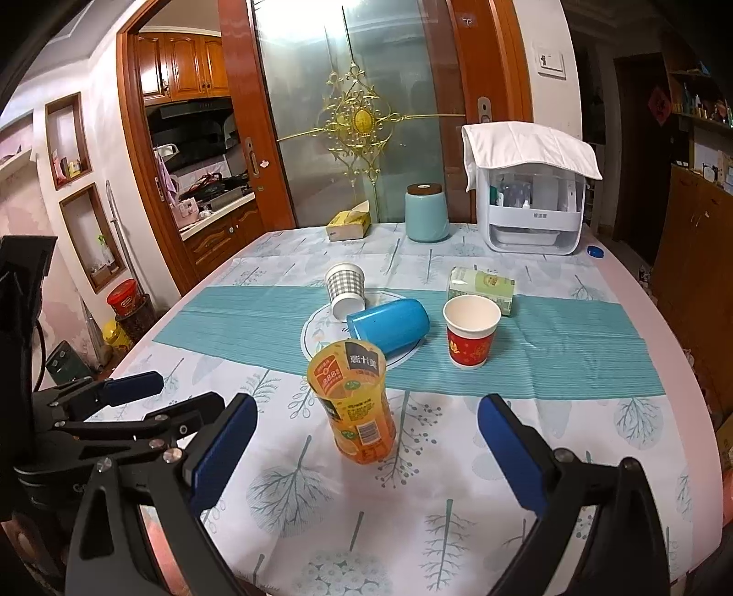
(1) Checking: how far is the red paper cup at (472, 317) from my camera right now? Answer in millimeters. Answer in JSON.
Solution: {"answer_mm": 335}
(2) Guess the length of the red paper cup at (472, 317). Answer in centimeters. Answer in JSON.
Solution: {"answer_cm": 9.3}
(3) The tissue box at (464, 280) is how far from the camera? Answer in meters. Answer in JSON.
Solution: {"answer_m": 0.407}
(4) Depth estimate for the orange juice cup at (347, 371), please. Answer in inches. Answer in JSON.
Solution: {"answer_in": 9.6}
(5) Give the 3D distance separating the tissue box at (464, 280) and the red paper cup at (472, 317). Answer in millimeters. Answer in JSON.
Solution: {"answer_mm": 93}
